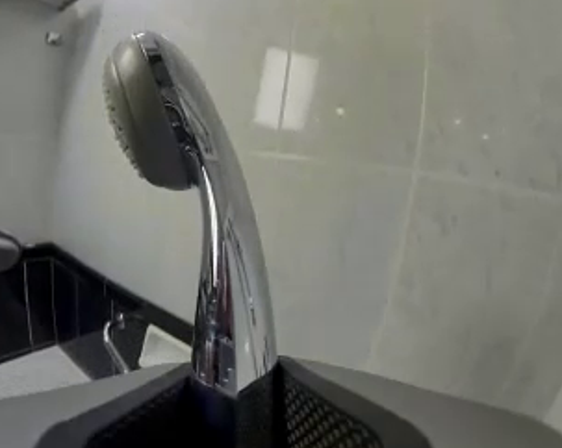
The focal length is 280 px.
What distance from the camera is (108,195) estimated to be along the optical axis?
70.4cm

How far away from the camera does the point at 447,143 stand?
38.6cm

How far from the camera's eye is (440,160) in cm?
39.2

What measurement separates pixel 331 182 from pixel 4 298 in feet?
3.918

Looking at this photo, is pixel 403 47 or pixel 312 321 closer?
pixel 403 47

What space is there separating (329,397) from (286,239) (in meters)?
0.424

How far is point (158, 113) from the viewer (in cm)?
10.0

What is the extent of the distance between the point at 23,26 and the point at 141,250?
912 millimetres

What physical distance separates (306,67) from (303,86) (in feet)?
0.114

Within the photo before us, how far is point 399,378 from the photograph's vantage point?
0.437 meters

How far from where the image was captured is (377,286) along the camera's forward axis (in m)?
0.444

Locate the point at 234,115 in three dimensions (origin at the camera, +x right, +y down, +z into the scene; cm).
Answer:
(-8.8, -21.3, 52.1)

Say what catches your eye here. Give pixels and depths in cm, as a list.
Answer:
- long handle (232, 291): 9.2 cm
- chrome stem (232, 447): 8.2 cm

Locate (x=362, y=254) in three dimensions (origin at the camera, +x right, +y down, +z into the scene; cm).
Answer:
(13.1, 4.9, 45.0)

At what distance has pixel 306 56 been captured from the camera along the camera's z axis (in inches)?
17.90

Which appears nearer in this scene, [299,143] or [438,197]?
[438,197]

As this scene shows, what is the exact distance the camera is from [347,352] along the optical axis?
1.543 feet

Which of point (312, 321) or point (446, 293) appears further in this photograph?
point (312, 321)
